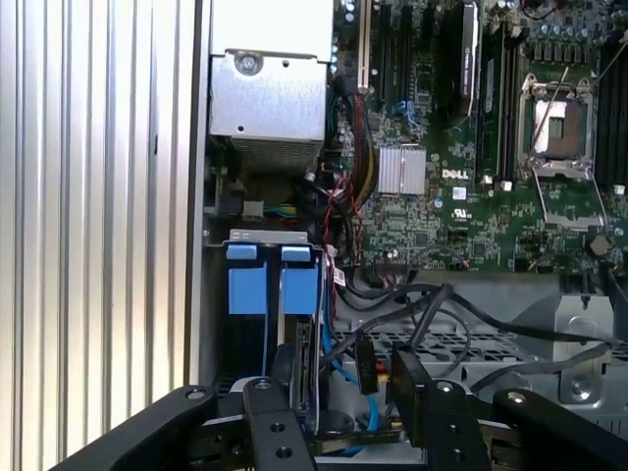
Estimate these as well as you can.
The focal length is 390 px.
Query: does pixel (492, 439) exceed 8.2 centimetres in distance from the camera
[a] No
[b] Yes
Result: b
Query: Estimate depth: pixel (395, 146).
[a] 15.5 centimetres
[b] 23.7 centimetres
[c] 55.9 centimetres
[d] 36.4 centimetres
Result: d
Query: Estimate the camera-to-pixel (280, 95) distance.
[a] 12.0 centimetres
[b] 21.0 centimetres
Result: b
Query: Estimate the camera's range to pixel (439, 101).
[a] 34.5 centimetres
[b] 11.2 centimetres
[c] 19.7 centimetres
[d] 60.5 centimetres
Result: a
